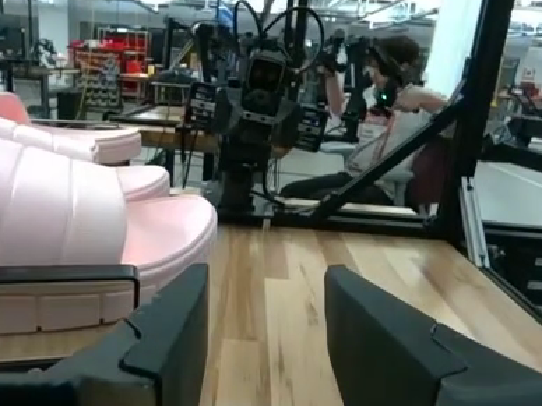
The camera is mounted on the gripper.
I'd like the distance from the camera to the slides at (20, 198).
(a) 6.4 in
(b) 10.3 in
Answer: (a)
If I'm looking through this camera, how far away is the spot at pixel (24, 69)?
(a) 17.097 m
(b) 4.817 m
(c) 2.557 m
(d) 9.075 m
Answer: (b)
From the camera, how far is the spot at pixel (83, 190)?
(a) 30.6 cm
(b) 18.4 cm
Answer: (b)
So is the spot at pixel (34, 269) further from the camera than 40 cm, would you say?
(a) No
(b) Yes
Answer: (a)
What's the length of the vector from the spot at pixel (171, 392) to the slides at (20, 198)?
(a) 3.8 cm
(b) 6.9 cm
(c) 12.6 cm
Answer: (c)
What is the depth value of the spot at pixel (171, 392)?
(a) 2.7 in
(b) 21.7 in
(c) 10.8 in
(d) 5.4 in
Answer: (a)
